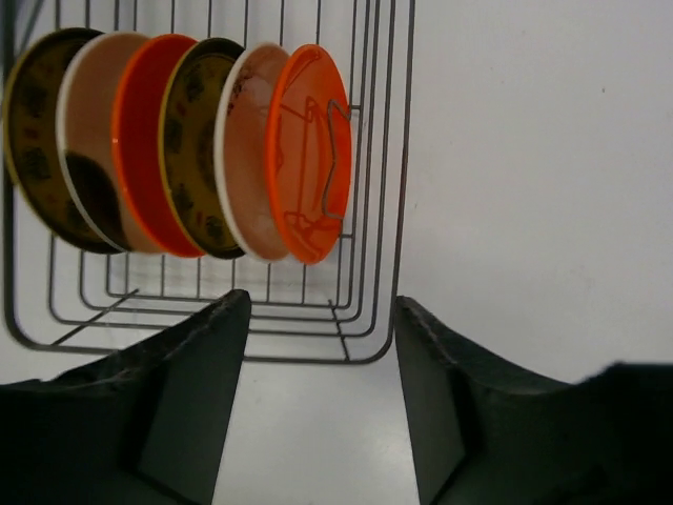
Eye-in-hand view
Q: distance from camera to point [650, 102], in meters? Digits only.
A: 0.378
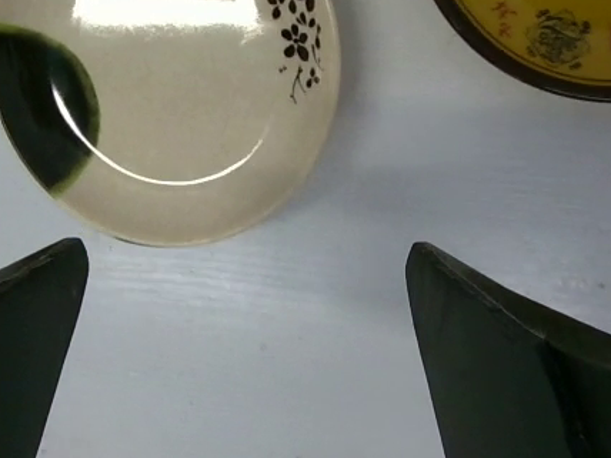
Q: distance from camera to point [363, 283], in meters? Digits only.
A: 0.255
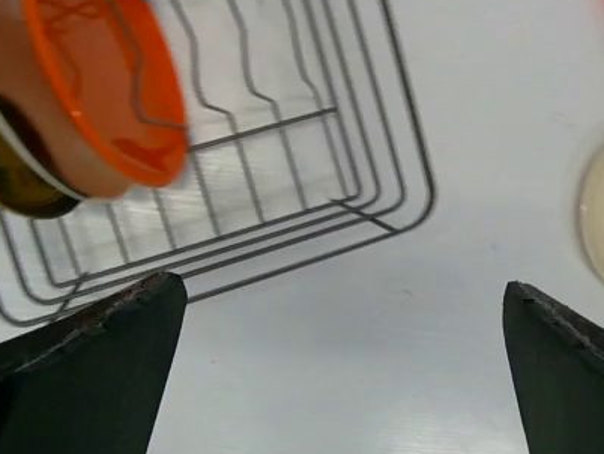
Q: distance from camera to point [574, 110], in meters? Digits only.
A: 0.450
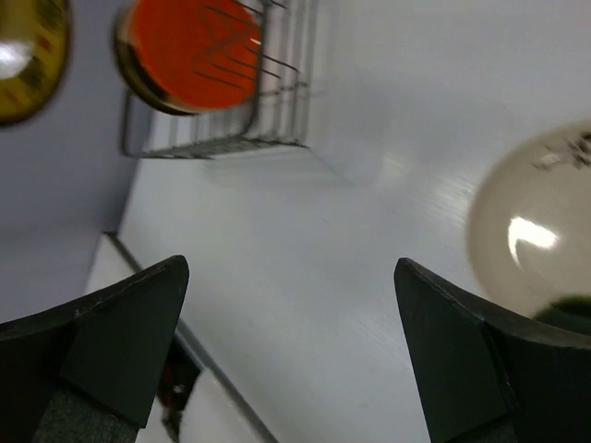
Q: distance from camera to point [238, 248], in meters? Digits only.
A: 0.463
